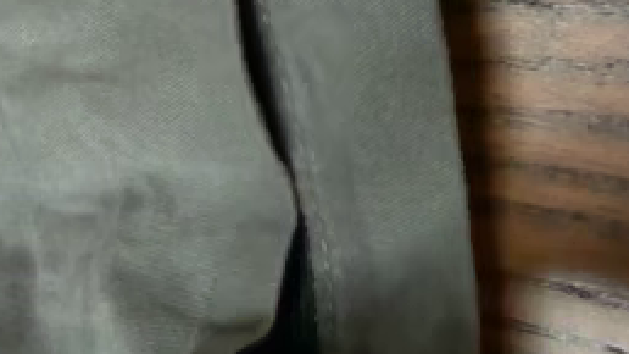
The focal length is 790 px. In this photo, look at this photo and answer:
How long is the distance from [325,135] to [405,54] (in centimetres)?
1.5

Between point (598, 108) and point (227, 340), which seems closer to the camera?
point (598, 108)

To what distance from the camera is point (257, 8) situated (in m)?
0.11

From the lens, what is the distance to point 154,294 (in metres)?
0.12

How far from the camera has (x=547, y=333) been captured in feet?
0.37

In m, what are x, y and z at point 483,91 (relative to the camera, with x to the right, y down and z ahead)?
(0.021, -0.011, 0.104)

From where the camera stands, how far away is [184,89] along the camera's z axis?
114 mm

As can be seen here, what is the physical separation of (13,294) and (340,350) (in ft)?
0.21

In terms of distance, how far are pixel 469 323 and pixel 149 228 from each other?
0.05 meters

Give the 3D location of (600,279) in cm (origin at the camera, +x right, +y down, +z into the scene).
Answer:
(3.5, 1.3, 10.6)

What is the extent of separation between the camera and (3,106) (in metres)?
0.13

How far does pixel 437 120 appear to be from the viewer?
10.6 centimetres

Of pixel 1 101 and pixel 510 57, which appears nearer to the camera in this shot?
pixel 510 57

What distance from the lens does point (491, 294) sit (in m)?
0.11

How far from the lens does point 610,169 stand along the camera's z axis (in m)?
0.10

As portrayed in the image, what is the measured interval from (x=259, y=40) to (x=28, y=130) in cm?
4.6

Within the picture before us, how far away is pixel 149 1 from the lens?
113 mm

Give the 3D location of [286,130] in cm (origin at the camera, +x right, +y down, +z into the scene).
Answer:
(-0.4, -0.7, 11.1)

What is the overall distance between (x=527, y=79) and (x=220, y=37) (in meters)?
0.04
